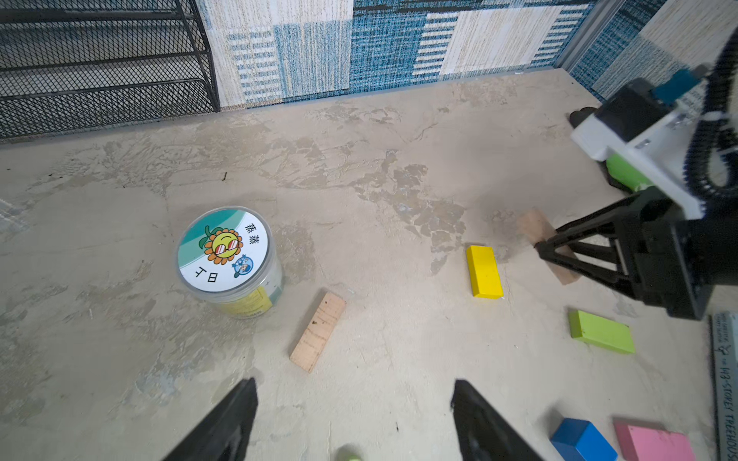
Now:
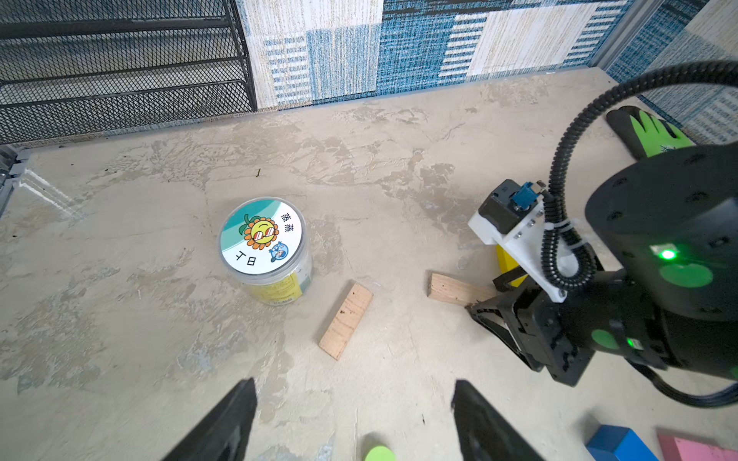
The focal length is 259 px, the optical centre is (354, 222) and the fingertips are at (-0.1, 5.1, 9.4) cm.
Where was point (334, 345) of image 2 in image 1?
[306, 357]
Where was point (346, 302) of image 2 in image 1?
[318, 312]
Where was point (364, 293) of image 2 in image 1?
[337, 301]
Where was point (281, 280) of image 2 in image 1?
[247, 295]
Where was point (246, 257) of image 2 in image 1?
[207, 274]
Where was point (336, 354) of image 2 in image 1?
[309, 367]
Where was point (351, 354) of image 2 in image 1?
[324, 366]
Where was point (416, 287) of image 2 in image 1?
[390, 293]
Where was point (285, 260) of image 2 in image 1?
[249, 275]
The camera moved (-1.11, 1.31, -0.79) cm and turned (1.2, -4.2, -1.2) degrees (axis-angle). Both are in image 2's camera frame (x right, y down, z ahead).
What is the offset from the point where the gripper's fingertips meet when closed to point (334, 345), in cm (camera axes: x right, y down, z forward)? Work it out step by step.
Same point in image 1: (306, 357)
Lens distortion: small
Without the rotation = (306, 357) rotated by (-1.2, 4.2, 1.2) degrees = (322, 362)
Shift in y = 362 - 345 = 17 px
Pixels from centre = 362 - 222 = 140 px
Depth = (focal length × move down - pixels from centre × move ahead) / shift = (259 × 1.31 - 140 × (-0.79)) / 17 = (339.29 - (-110.6)) / 17 = 449.89 / 17 = 26.5 cm
Right of the camera ≈ -2.0 cm
Down from the camera ≈ 11.8 cm
Offset = (right, down, depth) - fingertips = (-2.0, 11.8, 26.5) - (-0.1, 5.1, 9.4) = (-1.9, 6.7, 17.1) cm
Between the fingers? no
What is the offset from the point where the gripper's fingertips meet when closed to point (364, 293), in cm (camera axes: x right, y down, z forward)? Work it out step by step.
Same point in image 1: (337, 301)
Lens distortion: small, but non-square pixels can throw off triangulation
Estimated depth ≈ 29.5 cm
Right of the camera ≈ 1.1 cm
Down from the camera ≈ 7.6 cm
Offset = (right, down, depth) - fingertips = (1.1, 7.6, 29.5) - (-0.1, 5.1, 9.4) = (1.2, 2.5, 20.1) cm
Between the fingers? no
